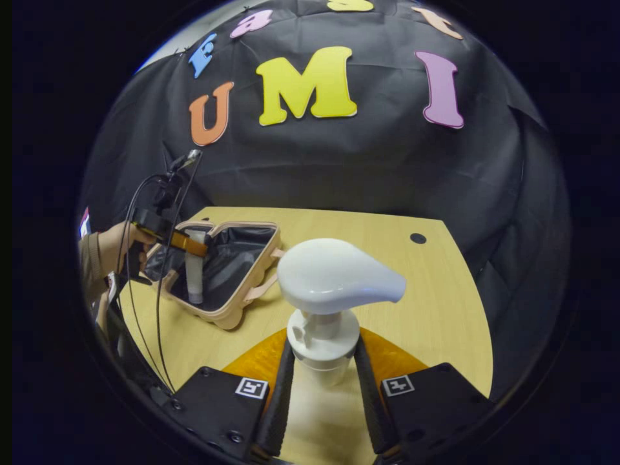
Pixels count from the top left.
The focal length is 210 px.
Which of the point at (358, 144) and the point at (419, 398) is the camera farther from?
the point at (358, 144)
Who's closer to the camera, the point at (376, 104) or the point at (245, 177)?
the point at (376, 104)
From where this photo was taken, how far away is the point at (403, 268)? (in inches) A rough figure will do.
19 in
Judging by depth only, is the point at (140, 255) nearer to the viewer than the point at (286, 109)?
yes
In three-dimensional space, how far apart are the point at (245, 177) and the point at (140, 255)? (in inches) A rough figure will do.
25 in
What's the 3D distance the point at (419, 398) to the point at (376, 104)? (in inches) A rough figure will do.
29 in
